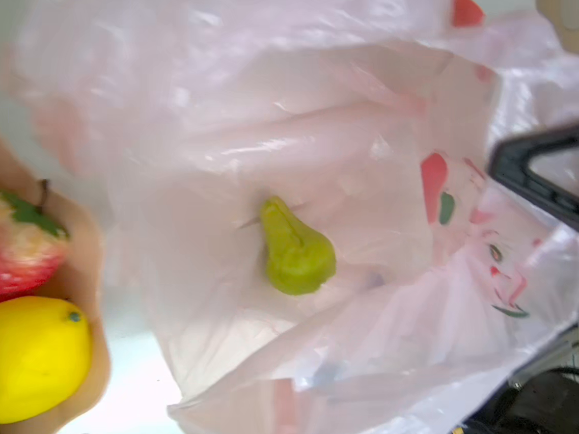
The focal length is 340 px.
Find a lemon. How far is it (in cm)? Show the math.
Position in the image: (17, 366)
Edge pixels: (4, 302), (32, 416)
Apparent size = √((32 - 4)² + (416 - 302)²) = 117 px
Real size ≈ 6.3 cm
Distance from the camera = focal length · real size / apparent size = 340 · 6.3 / 117 = 18.3 cm
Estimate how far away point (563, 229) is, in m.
0.163
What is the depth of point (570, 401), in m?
0.332
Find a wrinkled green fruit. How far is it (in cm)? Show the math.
Position in the image: (299, 249)
Edge pixels: (266, 276), (308, 227)
Apparent size = √((308 - 266)² + (276 - 227)²) = 65 px
Real size ≈ 5.5 cm
Distance from the camera = focal length · real size / apparent size = 340 · 5.5 / 65 = 28.8 cm
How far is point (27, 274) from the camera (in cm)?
19.8
